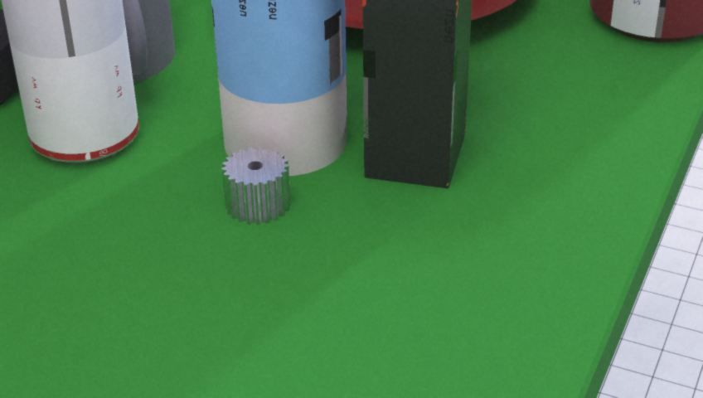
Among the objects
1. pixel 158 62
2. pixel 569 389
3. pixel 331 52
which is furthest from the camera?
pixel 158 62

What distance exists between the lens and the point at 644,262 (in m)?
0.55

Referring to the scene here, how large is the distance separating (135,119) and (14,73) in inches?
3.16

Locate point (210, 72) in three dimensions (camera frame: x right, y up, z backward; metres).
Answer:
(-0.075, 0.067, -0.664)

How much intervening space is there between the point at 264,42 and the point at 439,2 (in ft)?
0.26

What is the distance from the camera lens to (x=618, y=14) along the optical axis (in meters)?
0.68

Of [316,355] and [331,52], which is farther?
[331,52]

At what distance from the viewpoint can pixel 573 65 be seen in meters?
0.67

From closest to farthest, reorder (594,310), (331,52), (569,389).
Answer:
(569,389) → (594,310) → (331,52)

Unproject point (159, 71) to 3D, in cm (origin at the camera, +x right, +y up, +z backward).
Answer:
(-10.2, 6.8, -66.5)

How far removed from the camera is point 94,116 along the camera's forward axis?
1.901ft

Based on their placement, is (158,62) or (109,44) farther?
(158,62)

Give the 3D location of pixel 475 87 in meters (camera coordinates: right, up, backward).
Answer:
(0.064, 0.058, -0.649)

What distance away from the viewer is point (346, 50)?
681mm

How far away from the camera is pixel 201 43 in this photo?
689mm

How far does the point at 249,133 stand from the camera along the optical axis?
577mm

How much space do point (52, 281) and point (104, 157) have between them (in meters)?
0.09

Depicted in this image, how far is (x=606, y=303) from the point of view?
512mm

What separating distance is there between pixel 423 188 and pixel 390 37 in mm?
78

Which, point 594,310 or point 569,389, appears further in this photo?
point 594,310

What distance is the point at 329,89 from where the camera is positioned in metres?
0.57

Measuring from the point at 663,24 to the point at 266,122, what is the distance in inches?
9.32

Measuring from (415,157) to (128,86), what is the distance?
140 mm
